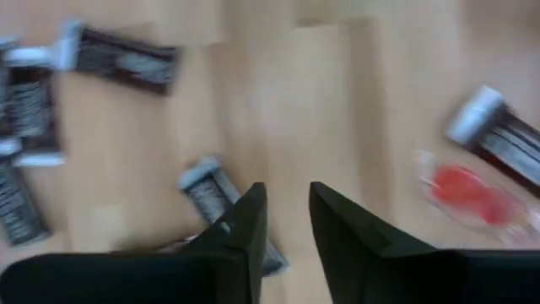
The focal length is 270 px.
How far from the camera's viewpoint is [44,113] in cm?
18.0

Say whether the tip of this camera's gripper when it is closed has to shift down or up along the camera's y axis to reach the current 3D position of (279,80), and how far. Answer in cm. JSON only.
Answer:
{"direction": "up", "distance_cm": 6.1}

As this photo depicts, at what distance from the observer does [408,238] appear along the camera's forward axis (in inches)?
2.50

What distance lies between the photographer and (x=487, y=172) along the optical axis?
6.08 inches

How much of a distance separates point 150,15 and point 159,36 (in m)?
0.014

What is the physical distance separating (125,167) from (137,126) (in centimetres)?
3.0

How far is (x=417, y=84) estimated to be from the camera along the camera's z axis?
15.6 cm

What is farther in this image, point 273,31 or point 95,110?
point 95,110

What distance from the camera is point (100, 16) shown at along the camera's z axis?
175mm

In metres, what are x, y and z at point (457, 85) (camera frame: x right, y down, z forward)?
(0.106, -0.037, 0.153)

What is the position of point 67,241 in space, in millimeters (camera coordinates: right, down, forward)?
(-146, 66, 197)

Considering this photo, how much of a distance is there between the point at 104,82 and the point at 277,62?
0.377ft

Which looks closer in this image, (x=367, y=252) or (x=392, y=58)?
(x=367, y=252)

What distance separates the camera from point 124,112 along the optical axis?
0.181 m

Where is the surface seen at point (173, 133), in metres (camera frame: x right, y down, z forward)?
(-0.062, -0.012, 0.178)

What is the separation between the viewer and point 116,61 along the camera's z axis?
173 mm

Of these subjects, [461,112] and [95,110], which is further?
[95,110]

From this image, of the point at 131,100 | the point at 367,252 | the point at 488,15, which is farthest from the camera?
the point at 131,100

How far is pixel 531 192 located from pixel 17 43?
329 mm

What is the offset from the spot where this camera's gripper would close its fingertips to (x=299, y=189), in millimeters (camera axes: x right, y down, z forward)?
(8, 5, 62)

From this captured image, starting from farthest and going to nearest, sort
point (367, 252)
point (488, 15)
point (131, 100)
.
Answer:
point (131, 100)
point (488, 15)
point (367, 252)

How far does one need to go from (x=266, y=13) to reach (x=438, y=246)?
173 mm

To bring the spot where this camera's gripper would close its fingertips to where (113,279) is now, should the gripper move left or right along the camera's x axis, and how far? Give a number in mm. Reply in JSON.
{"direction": "left", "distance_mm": 31}

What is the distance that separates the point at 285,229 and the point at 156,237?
8.9cm

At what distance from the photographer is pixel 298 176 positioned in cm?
17.1

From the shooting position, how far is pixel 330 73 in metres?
0.161

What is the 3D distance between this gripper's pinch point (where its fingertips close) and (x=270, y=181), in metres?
0.065
